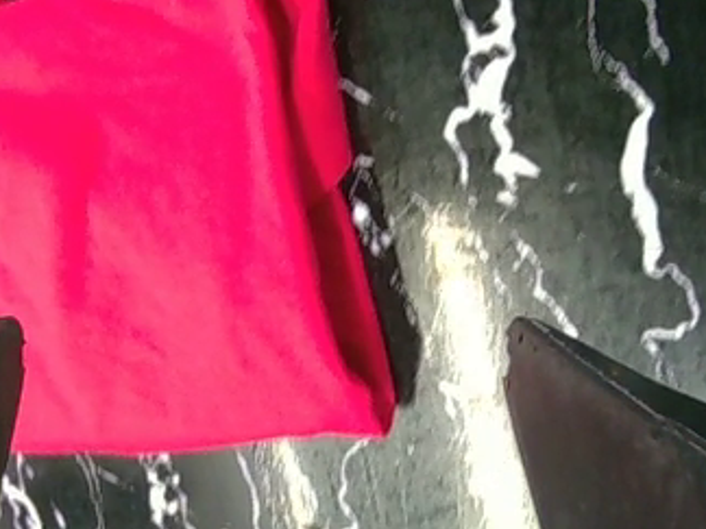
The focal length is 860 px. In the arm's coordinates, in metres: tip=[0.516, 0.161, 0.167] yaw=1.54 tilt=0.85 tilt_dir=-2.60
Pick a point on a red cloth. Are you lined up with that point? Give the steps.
Red cloth: pixel (112, 149)
Spot straight below the gripper: (510, 213)
Error right in the image ≈ -0.137 m
Error up in the image ≈ 0.019 m
Image right, in the arm's axes = (cos(yaw), sin(yaw)) = (cos(1.54), sin(1.54)) = (0.031, 1.000)
Image up, in the arm's axes = (-sin(yaw), cos(yaw)) = (-1.000, 0.031)
Move = error right · image right + error up · image up = -0.137 · (0.031, 1.000) + 0.019 · (-1.000, 0.031) = (-0.023, -0.136) m
Target = tip + move = (0.516, 0.161) + (-0.023, -0.136) = (0.493, 0.025) m
Length of the move = √((-0.023)² + (-0.136)²) = 0.138 m
Lined up (within 0.02 m)? 0.138 ≥ 0.02, so no
